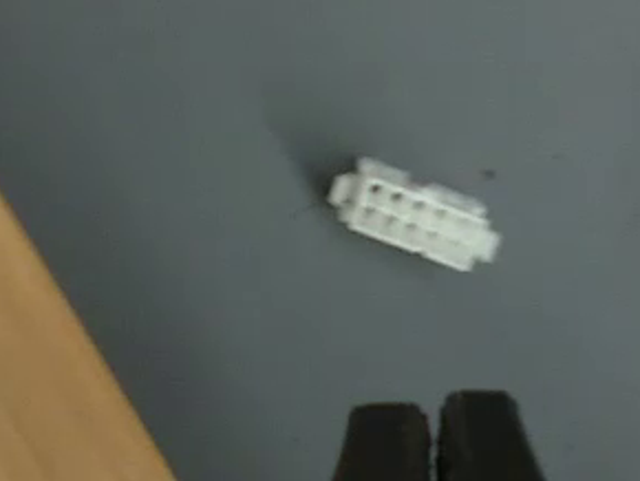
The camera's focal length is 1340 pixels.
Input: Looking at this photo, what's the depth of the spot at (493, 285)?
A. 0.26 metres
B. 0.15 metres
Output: A.
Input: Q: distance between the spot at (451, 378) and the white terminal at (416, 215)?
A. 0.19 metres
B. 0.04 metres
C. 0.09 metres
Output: B.
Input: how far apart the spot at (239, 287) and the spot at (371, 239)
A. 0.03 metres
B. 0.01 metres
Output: A.
